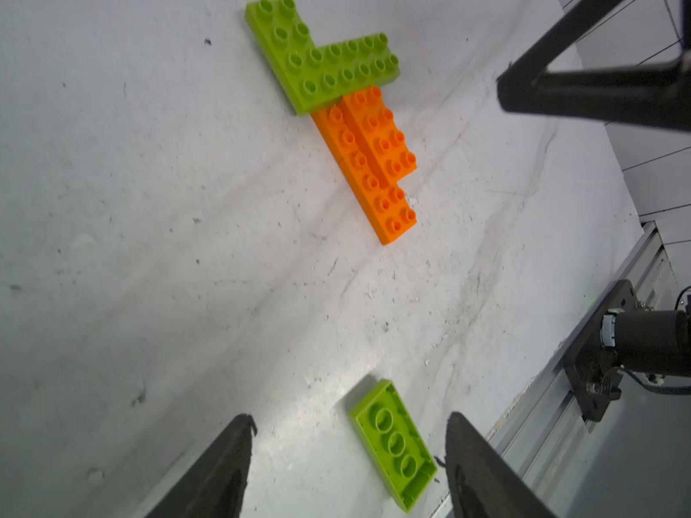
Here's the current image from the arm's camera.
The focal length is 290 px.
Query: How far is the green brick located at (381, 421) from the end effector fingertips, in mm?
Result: 97 millimetres.
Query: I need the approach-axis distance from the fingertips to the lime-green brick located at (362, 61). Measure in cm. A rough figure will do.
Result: 17 centimetres.
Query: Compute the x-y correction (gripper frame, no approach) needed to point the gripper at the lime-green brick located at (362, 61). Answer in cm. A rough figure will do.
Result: Right by 2 centimetres, up by 11 centimetres.
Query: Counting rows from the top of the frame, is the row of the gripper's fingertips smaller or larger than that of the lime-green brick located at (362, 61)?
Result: Larger.
